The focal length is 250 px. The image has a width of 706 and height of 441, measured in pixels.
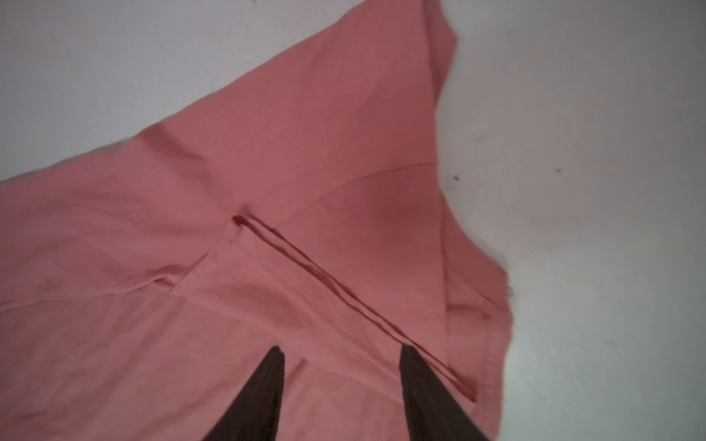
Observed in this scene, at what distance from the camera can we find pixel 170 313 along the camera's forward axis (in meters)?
0.221

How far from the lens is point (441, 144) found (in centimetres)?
16.2

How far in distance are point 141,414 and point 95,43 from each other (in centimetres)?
35.1

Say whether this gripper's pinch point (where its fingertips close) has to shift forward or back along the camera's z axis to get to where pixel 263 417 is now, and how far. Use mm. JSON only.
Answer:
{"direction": "back", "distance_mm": 24}

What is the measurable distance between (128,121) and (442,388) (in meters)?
0.321

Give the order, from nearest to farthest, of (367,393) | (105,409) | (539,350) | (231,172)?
(539,350) → (367,393) → (231,172) → (105,409)

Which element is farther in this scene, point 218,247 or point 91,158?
point 91,158

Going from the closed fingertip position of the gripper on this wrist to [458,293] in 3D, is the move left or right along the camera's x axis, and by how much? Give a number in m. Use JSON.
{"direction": "right", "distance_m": 0.076}

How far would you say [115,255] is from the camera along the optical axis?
0.240 metres

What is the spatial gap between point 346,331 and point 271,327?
0.060 m

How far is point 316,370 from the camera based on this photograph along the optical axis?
183 mm

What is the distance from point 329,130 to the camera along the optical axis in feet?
0.601

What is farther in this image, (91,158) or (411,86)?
(91,158)

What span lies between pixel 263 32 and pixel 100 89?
191 millimetres

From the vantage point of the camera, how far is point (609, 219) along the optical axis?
0.451 feet

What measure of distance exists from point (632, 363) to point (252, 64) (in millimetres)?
307

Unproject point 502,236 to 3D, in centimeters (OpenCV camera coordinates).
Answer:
(10.0, 1.0, 15.2)

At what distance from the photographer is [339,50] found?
0.182 metres

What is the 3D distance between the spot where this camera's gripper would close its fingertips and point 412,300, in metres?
0.087

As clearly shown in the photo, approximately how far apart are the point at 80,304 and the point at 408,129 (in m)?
0.354

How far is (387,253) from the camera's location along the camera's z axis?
0.170 m

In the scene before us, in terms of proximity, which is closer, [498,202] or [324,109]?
[498,202]

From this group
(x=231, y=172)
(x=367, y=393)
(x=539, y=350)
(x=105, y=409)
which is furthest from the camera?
(x=105, y=409)

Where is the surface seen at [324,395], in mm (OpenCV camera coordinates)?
(-12, 121, 181)

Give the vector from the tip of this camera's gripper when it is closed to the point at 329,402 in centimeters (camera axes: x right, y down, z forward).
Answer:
(-0.7, 7.5, 8.6)

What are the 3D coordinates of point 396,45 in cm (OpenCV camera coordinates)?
(3.9, -11.2, 17.1)

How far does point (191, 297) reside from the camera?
0.703ft
